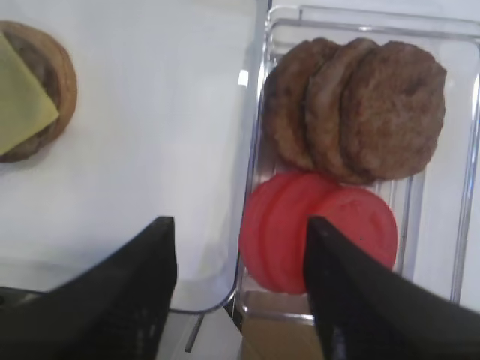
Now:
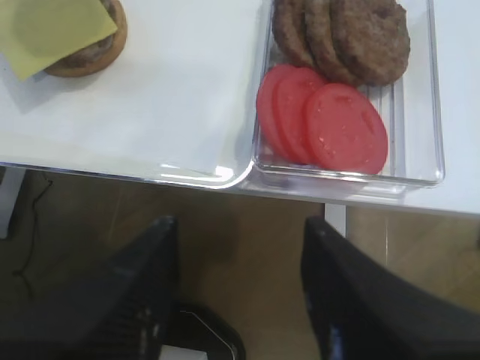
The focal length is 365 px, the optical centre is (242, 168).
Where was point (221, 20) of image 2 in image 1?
[198, 63]
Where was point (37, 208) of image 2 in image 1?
hidden
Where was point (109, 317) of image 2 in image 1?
on the gripper
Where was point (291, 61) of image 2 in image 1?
[285, 166]
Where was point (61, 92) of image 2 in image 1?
[9, 172]
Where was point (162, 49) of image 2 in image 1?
[124, 109]
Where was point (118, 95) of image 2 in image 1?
[77, 175]
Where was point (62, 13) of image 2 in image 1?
out of view
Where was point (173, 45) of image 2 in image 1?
[138, 102]
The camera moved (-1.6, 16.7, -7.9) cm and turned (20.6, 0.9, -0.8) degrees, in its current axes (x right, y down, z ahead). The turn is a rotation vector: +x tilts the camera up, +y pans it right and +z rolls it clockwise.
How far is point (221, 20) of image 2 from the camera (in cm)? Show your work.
In image 1: (198, 63)
Lens distortion: small
Corrected for the turn = (198, 63) rotated by (-20.6, -0.9, 0.8) degrees = (194, 196)
Shift in y = 196 - 20 = 176 px
Pixels from centre = 196 - 168 = 28 px
Depth = (focal length · move down - pixels from centre · move ahead) / shift = (365 · 16.7 - 28 · (-7.9)) / 176 = (6095.5 - (-221.2)) / 176 = 6316.7 / 176 = 35.9 cm
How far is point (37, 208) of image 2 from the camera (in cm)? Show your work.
In image 1: hidden, so can't triangulate
Depth ≈ 120.0 cm
